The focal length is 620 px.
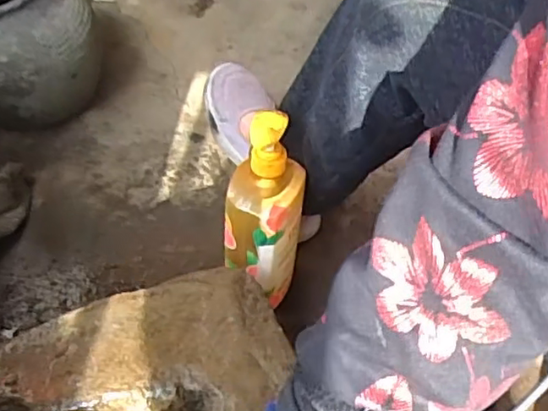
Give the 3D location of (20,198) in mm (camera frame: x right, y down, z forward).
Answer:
(-341, -8, 854)

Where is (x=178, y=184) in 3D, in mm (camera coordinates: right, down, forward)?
(-135, -28, 888)

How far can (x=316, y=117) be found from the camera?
59.3cm

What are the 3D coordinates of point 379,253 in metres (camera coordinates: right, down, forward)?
(0.046, 0.021, 0.265)

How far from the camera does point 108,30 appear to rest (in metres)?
1.145

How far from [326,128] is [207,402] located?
270 millimetres

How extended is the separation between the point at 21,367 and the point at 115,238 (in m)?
0.299

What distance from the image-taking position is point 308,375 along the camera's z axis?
297 millimetres

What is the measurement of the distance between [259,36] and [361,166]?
2.046ft

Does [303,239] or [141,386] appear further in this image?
[303,239]

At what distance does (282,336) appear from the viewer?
566 mm

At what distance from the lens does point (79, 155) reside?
92.3cm

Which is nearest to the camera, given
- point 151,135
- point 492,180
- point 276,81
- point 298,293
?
point 492,180

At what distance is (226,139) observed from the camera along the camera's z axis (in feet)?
2.719

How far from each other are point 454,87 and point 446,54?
22mm

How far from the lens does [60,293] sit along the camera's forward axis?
2.495 ft

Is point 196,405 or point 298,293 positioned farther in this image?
point 298,293

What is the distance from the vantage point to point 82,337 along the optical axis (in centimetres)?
55.8

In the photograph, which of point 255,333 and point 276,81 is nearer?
point 255,333

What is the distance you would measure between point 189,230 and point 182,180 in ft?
0.310

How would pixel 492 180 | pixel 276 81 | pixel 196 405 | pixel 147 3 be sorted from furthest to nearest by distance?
1. pixel 147 3
2. pixel 276 81
3. pixel 196 405
4. pixel 492 180

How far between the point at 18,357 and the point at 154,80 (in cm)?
62.3

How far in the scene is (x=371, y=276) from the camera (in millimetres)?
267
